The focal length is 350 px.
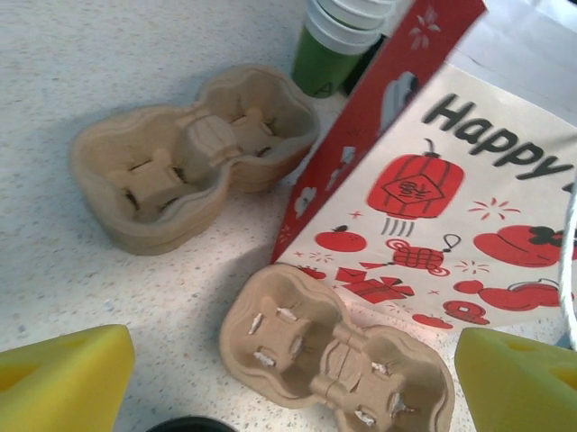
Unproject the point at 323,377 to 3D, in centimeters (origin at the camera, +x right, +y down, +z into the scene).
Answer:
(2.9, 13.4, 28.8)

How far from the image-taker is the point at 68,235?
0.316m

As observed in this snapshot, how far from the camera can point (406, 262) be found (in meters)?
0.269

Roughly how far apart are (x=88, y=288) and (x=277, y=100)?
245 millimetres

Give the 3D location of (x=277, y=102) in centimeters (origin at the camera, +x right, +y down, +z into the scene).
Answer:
(-1.1, -11.3, 34.8)

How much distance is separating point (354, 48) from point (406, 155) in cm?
24.7

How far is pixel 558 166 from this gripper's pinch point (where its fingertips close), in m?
0.146

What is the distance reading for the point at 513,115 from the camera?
13.8 centimetres

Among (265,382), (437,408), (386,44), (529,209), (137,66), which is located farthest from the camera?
(137,66)

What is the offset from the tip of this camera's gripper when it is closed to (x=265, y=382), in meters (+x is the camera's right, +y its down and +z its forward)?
(-0.019, 0.096, 0.180)

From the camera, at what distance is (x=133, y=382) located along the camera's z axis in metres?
0.285

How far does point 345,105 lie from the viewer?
0.932 feet

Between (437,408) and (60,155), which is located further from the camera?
(60,155)

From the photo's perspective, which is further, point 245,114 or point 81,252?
point 245,114

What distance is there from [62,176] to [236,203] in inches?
6.66

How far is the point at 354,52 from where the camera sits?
14.81 inches

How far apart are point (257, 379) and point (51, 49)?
0.412m

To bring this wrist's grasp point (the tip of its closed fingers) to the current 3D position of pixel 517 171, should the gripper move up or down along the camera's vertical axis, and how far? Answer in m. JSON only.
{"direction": "up", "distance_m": 0.055}

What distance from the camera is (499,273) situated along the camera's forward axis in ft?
0.799

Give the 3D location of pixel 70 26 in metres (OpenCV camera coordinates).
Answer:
(-0.255, -0.221, 0.406)

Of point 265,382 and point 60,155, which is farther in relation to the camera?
point 60,155

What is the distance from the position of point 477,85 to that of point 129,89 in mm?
376

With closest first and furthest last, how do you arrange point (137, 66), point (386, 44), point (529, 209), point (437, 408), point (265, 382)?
point (529, 209) < point (386, 44) < point (265, 382) < point (437, 408) < point (137, 66)

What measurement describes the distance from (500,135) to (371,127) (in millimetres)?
95

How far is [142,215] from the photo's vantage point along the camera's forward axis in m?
0.285

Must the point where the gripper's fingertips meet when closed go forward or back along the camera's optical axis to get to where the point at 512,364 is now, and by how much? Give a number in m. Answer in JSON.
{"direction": "back", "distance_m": 0.023}

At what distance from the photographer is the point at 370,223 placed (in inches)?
9.12
